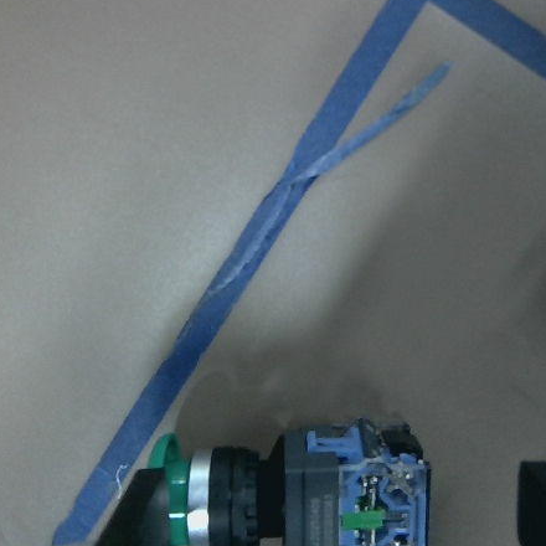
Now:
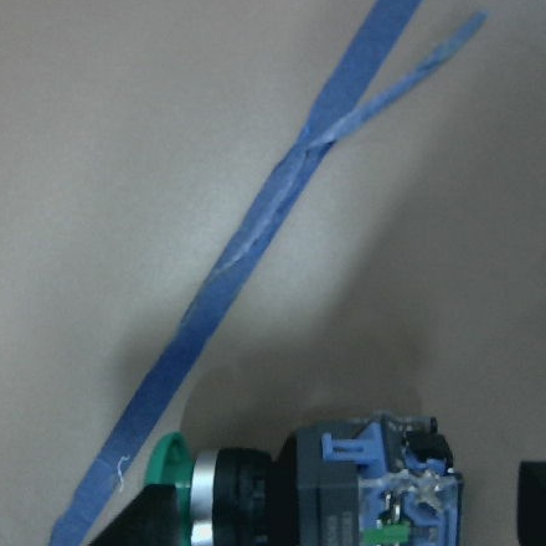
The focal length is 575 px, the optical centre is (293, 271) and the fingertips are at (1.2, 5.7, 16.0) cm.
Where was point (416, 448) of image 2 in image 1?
[390, 442]
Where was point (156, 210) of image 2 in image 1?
[157, 237]
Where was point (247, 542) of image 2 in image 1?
[239, 526]
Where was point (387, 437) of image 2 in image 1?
[365, 435]
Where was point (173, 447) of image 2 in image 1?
[170, 447]
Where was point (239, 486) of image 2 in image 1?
[232, 476]
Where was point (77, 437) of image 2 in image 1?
[79, 447]
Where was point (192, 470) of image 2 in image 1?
[189, 466]
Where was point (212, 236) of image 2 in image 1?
[207, 260]
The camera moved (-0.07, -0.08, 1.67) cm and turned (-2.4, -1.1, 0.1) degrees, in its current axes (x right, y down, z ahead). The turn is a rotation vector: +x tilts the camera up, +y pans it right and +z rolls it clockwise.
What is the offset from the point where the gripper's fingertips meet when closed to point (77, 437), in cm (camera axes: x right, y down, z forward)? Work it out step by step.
In image 1: (79, 447)
Lens distortion: small
With the camera's turn undone = (79, 447) rotated by (2.4, 1.1, -0.1) degrees = (94, 420)
Parallax in x = 94 - 77 = 17 px
Pixels from centre = 94 - 293 = -199 px
Depth = (focal length * move right - pixels from centre * move ahead) / parallax = (575 * (-0.07) - (-199) * 1.67) / 17 = (-40.25 - (-332.33)) / 17 = 292.08 / 17 = 17.2 cm
Right of the camera = (x - centre x) * depth / focal length = (77 - 293) * 17.2 / 575 = -6.5 cm
Down from the camera = (y - centre y) * depth / focal length = (437 - 271) * 17.2 / 575 = 5.0 cm
From the fingertips = (right, down, depth) - fingertips = (-6.5, 5.0, 17.2) - (1.2, 5.7, 16.0) = (-7.7, -0.7, 1.2) cm
Between the fingers? no
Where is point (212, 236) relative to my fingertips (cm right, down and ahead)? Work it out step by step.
In image 1: (207, 260)
Lens distortion: small
With the camera's turn undone = (207, 260) rotated by (2.4, 1.1, -0.1) degrees = (218, 236)
Parallax in x = 218 - 212 = 6 px, too small to triangulate
Depth by eye ≈ 16.0 cm
Right of the camera = (x - centre x) * depth / focal length = (212 - 293) * 16.0 / 575 = -2.3 cm
Down from the camera = (y - centre y) * depth / focal length = (236 - 271) * 16.0 / 575 = -1.0 cm
From the fingertips = (right, down, depth) - fingertips = (-2.3, -1.0, 16.0) - (1.2, 5.7, 16.0) = (-3.5, -6.7, 0.0) cm
Between the fingers? no
